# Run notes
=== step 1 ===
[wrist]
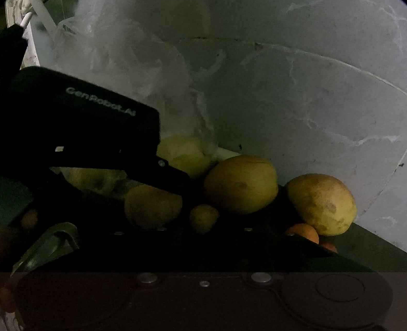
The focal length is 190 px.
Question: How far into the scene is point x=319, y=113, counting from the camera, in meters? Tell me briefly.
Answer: Point x=319, y=113 sits about 0.133 m away.

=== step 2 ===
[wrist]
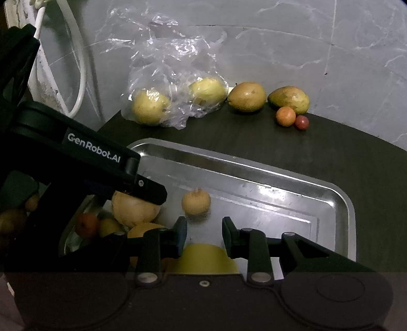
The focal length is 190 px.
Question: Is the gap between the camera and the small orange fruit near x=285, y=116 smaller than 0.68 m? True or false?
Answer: True.

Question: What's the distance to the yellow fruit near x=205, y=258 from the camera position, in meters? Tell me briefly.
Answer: 0.113 m.

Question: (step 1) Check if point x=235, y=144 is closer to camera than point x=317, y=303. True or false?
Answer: False.

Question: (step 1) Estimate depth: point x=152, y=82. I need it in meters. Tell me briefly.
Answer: Somewhere near 0.151 m.

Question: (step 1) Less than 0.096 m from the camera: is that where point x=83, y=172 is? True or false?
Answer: False.

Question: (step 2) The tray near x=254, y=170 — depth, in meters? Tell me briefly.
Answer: About 0.221 m.

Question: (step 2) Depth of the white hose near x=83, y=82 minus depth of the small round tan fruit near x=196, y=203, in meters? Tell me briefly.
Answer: It's 0.225 m deeper.

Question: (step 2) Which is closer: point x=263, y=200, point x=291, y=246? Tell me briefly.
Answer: point x=291, y=246

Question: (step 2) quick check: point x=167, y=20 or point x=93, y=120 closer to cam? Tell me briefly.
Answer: The nearer one is point x=167, y=20.

